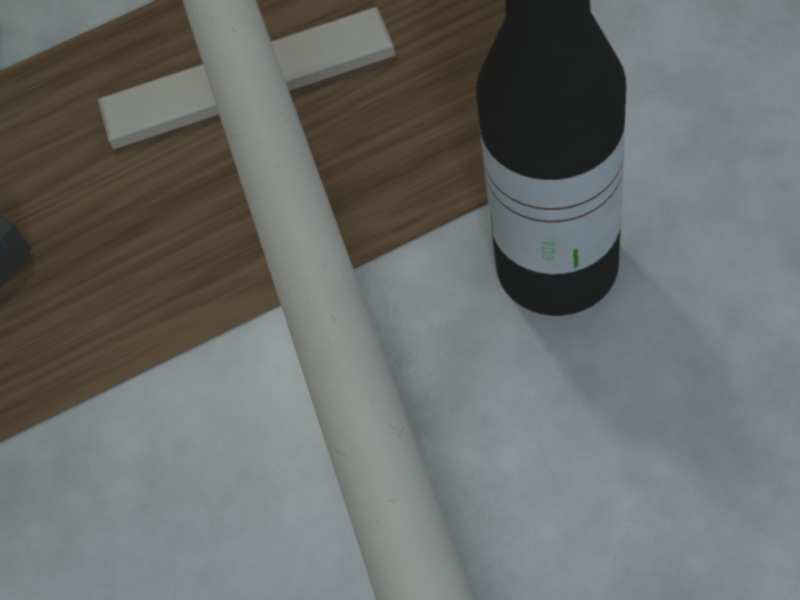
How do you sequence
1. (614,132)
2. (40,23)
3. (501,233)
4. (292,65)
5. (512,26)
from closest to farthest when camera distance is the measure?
(512,26) → (614,132) → (501,233) → (292,65) → (40,23)

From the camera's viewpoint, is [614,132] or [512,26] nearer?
[512,26]

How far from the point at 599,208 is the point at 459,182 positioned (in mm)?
127

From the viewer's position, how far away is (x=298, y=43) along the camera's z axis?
72.9 centimetres

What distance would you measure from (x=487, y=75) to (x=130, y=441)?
0.821 ft

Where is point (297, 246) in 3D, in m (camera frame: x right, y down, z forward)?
(-0.028, -0.015, 0.372)

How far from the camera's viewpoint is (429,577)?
322mm

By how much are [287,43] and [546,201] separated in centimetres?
23.2

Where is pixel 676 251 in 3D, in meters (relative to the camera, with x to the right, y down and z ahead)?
(0.134, -0.024, 0.653)

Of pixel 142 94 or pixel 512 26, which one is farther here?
pixel 142 94

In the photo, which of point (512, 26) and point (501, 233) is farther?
point (501, 233)

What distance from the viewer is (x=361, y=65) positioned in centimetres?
72.8

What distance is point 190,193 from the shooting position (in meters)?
0.703

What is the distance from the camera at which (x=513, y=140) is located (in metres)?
0.529

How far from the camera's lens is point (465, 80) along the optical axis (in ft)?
2.355

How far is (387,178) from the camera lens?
693 mm

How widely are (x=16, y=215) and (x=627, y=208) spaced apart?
1.043ft

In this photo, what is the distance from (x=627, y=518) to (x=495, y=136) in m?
0.181

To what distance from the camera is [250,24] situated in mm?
417

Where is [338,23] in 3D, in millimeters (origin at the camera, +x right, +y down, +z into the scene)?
(-33, -150, 732)

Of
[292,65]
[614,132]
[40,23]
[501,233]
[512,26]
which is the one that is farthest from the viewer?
[40,23]

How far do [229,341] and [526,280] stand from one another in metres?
0.149

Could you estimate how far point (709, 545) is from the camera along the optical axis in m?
0.580
